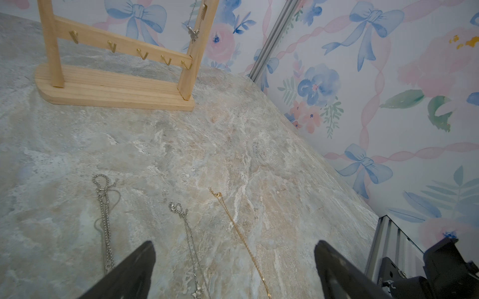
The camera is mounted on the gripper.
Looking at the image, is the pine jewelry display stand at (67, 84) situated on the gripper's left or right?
Left.
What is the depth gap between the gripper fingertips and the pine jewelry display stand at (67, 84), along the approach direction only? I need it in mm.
215 mm.
